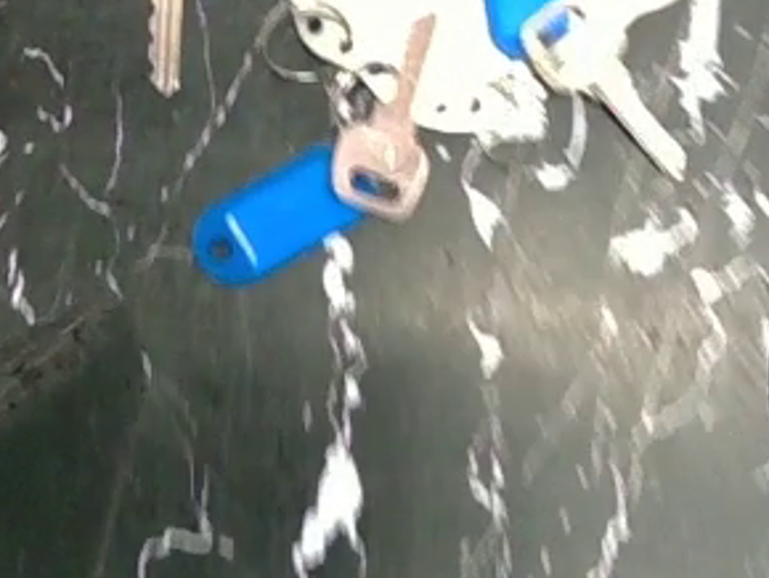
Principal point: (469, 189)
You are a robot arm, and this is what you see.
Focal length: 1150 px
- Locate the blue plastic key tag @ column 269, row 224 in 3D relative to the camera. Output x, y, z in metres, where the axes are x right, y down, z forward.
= (-0.049, 0.009, 0.279)
